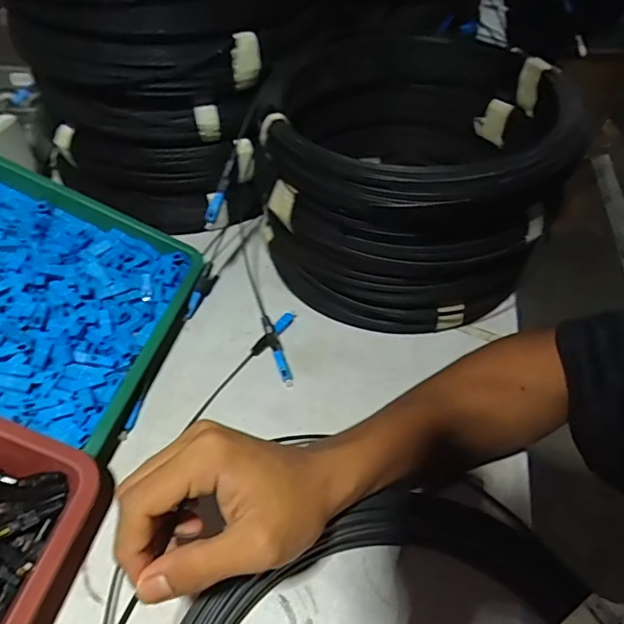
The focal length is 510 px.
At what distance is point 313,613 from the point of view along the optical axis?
31.1cm

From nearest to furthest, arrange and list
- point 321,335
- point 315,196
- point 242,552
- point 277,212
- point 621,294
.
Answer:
point 242,552, point 315,196, point 277,212, point 321,335, point 621,294

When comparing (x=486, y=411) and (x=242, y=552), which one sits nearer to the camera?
(x=242, y=552)

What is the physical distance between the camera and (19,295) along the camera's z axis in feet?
1.387

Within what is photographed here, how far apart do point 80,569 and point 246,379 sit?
17.9 centimetres

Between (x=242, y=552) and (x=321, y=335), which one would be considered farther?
(x=321, y=335)

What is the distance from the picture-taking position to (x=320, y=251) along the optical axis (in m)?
0.415

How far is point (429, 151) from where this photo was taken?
0.578 m

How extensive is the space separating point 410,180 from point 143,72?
0.254m

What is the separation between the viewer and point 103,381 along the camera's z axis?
0.404 meters

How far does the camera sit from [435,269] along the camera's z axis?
391 mm

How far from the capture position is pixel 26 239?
45.4 cm

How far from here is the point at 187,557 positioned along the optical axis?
9.33 inches

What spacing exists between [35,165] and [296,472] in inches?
21.66

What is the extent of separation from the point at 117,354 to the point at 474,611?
0.317 m

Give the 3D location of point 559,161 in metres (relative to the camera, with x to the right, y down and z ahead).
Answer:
(0.170, -0.103, 0.348)

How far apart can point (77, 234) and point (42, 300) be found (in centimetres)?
7.5

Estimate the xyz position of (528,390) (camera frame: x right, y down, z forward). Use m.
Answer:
(0.145, 0.053, 0.339)

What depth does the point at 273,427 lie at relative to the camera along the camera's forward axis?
15.82 inches

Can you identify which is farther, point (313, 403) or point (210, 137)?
point (210, 137)

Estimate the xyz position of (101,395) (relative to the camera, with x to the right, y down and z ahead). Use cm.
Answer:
(-16.4, 6.5, 39.6)

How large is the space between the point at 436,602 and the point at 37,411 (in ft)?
0.992

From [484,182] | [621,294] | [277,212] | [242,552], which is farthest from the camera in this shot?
[621,294]
